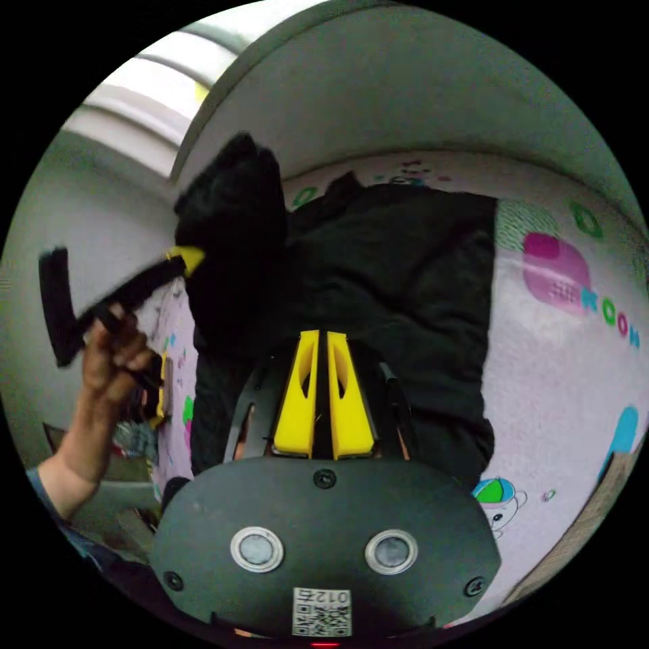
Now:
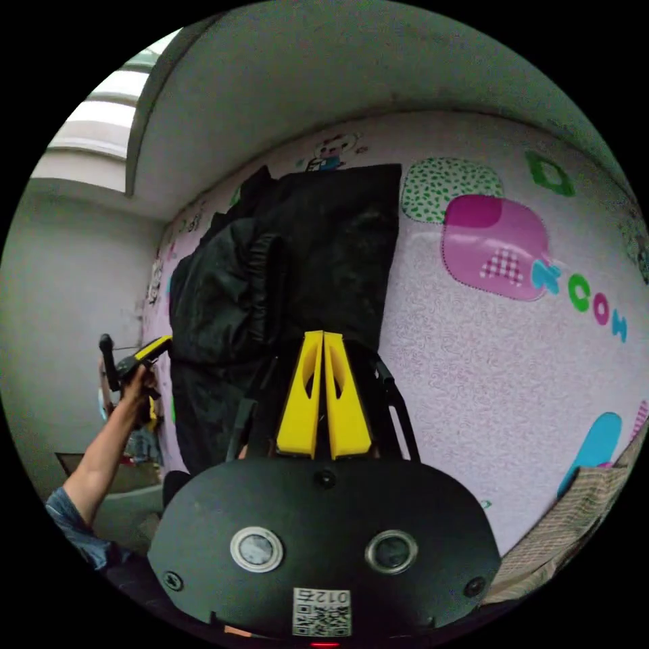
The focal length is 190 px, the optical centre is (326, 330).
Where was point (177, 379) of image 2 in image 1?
[205, 376]
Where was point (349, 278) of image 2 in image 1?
[473, 282]
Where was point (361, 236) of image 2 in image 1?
[478, 249]
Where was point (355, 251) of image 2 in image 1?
[476, 260]
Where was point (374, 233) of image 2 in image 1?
[486, 249]
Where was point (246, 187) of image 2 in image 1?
[334, 188]
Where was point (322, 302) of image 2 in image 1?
[450, 299]
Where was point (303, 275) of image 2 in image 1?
[430, 272]
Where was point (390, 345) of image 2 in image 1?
[489, 348]
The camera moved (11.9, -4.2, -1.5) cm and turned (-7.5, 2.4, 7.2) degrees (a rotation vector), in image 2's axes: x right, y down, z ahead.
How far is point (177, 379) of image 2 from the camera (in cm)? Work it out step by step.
In image 1: (205, 376)
Lens distortion: too large to triangulate
Depth by eye ≈ 43.2 cm
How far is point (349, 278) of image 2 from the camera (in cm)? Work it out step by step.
In image 1: (473, 282)
Lens distortion: too large to triangulate
Depth by eye ≈ 17.4 cm
